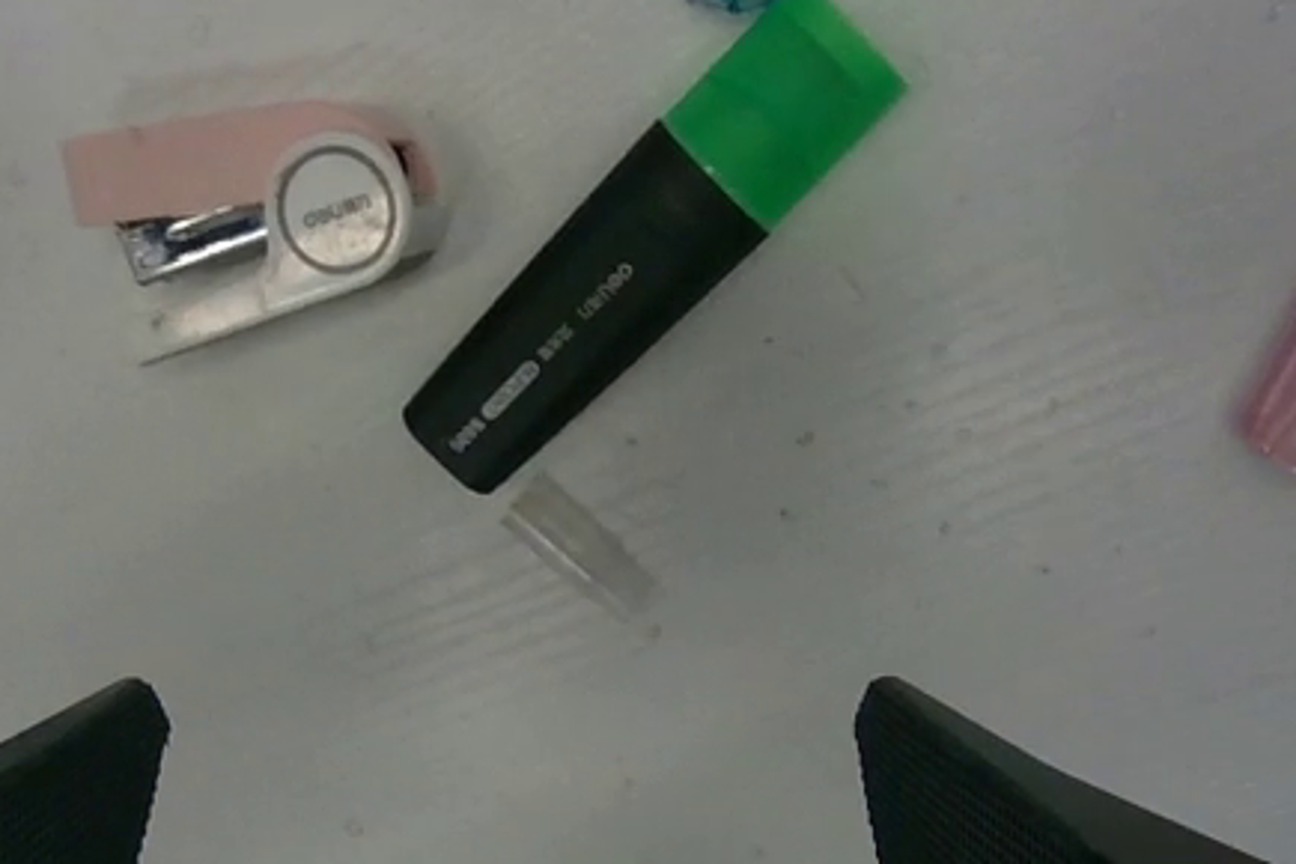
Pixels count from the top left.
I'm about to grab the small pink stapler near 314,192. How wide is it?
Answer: Approximately 3.4 centimeters.
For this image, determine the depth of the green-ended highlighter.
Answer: Approximately 19.2 centimeters.
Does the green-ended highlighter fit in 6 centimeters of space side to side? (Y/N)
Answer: Y.
